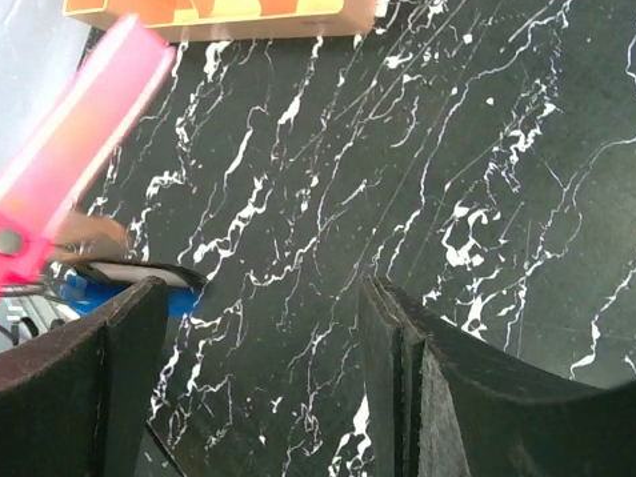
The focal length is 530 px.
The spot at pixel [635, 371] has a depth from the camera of 28.9 centimeters.
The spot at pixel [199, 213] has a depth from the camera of 50.6 centimeters.
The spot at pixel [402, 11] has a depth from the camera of 38.9 centimeters.
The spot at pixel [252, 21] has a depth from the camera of 43.2 centimeters.
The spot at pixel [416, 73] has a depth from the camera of 37.8 centimeters.
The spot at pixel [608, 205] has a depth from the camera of 30.1 centimeters.
